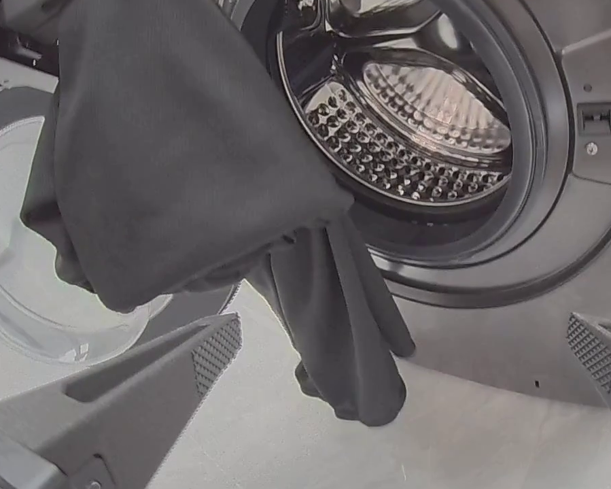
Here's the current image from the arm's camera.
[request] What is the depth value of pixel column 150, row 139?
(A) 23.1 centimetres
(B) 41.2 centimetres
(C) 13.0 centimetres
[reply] (C) 13.0 centimetres
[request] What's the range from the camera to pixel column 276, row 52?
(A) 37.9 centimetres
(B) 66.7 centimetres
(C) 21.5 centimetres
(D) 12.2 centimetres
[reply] (A) 37.9 centimetres
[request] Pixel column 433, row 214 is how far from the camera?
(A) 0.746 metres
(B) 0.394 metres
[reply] (B) 0.394 metres
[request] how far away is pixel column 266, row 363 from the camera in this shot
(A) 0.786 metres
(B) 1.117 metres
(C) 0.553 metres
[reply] (A) 0.786 metres
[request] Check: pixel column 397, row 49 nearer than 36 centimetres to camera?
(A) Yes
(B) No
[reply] (B) No
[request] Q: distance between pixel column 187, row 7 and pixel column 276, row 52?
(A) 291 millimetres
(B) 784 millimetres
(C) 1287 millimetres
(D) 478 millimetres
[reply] (A) 291 millimetres
